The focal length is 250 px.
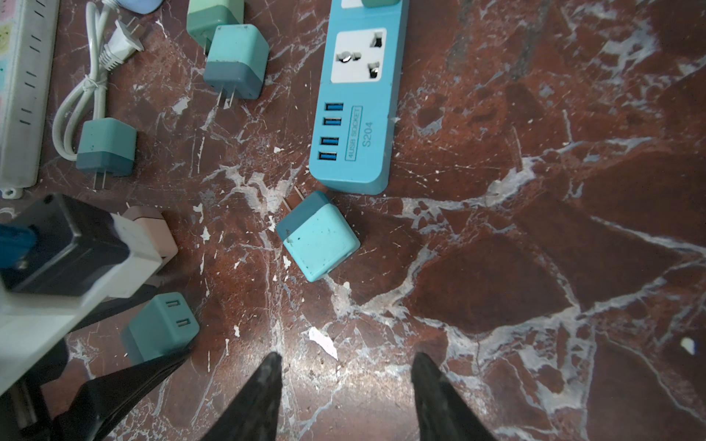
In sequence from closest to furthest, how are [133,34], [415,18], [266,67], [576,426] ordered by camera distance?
1. [576,426]
2. [415,18]
3. [266,67]
4. [133,34]

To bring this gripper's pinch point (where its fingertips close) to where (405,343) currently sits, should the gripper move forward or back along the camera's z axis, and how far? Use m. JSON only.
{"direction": "forward", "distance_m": 0.073}

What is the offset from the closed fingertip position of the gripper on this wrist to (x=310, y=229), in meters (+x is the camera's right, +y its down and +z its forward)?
(-0.021, -0.046, 0.070)

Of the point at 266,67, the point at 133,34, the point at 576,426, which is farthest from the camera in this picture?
the point at 133,34

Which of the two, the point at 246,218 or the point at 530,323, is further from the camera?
the point at 246,218

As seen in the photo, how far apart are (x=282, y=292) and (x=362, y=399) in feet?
0.296

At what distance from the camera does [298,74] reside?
210 millimetres

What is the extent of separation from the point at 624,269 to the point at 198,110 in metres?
0.335

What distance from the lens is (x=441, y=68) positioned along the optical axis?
17.8 cm

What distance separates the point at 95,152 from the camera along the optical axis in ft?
0.754

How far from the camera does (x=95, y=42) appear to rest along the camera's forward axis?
9.66 inches

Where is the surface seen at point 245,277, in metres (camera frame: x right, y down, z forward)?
(-0.080, 0.043, 0.205)

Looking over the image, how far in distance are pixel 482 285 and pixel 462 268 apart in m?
0.015

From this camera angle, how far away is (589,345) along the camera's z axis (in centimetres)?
14.1

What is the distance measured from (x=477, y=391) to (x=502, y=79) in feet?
0.620

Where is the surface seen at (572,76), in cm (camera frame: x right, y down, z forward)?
(14.3, -8.5, 15.6)

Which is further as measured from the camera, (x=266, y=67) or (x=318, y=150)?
(x=266, y=67)

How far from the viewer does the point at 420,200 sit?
0.569ft

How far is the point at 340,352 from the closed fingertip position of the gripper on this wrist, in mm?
92

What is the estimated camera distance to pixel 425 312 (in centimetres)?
16.6

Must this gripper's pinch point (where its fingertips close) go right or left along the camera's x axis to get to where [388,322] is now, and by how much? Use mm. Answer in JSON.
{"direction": "right", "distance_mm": 32}

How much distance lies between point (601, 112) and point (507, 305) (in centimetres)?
12.2

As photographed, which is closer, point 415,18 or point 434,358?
point 434,358

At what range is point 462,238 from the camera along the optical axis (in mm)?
164

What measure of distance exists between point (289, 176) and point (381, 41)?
0.110 meters

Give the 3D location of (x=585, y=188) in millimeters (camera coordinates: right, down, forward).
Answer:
(145, -19, 148)

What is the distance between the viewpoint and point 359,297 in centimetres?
17.8
